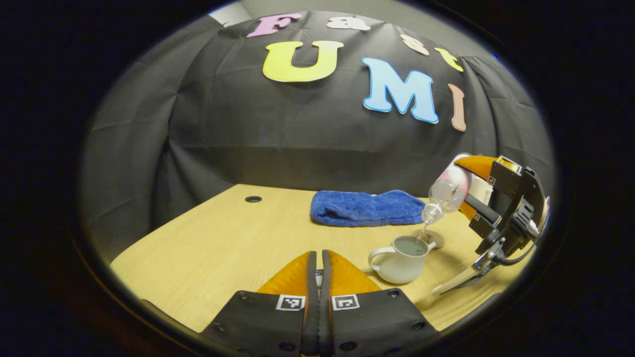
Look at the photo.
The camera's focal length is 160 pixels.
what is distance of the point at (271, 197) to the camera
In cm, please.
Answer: 57.4
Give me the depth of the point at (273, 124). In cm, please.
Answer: 57.0
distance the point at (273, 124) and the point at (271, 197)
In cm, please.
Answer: 32.1
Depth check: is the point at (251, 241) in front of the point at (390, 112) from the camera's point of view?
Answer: yes
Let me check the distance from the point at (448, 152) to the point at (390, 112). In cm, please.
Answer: 38.2
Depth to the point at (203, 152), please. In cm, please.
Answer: 56.5
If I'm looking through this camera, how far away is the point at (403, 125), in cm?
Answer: 57.0
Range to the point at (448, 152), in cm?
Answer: 57.5
